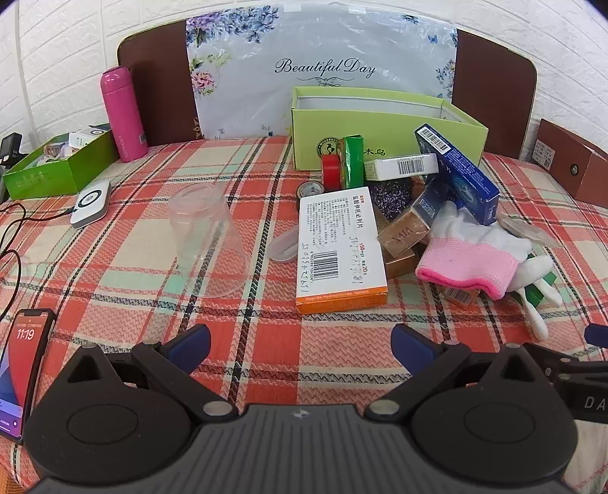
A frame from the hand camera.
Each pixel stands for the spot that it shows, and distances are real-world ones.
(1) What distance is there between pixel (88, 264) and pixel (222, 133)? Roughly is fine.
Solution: 0.36 meters
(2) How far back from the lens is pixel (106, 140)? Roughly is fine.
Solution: 0.43 meters
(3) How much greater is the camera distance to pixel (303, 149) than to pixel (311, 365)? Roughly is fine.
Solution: 0.16 meters
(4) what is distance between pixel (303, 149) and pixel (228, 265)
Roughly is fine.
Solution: 0.19 meters
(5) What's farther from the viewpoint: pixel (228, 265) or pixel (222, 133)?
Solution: pixel (222, 133)
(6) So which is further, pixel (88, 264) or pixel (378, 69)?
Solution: pixel (378, 69)
